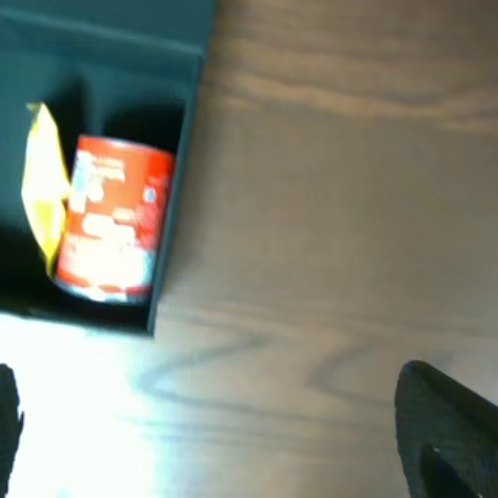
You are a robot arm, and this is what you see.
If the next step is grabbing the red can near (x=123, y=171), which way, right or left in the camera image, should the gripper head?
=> Left
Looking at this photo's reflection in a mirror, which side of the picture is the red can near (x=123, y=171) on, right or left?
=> Right
